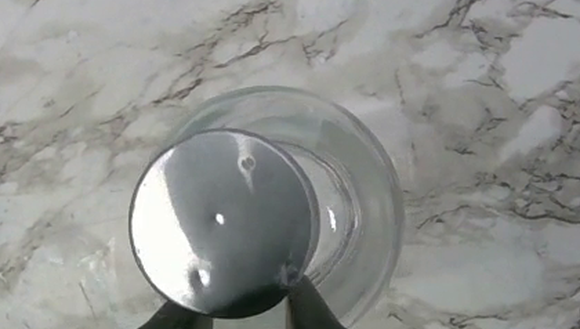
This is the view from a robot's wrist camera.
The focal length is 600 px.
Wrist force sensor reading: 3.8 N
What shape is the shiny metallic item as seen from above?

Round

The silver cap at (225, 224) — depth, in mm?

Close to 116 millimeters.

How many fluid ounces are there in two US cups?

16 fluid ounces

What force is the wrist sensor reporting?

3.8 N

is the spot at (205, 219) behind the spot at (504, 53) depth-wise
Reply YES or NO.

NO.

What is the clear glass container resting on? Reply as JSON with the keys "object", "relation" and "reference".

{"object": "clear glass container", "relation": "on", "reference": "marble-patterned surface"}

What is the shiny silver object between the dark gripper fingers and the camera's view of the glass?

A cap or lid

